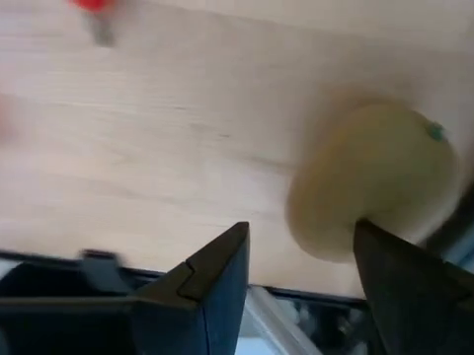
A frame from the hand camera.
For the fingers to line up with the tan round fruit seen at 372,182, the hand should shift 2 centimeters right.
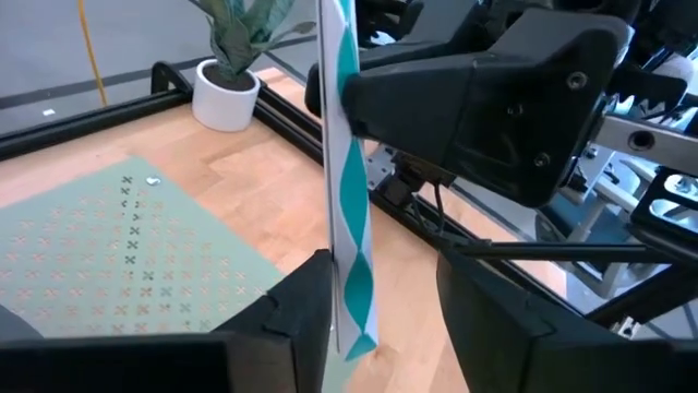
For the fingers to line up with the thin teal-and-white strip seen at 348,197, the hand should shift 1 centimeter left.
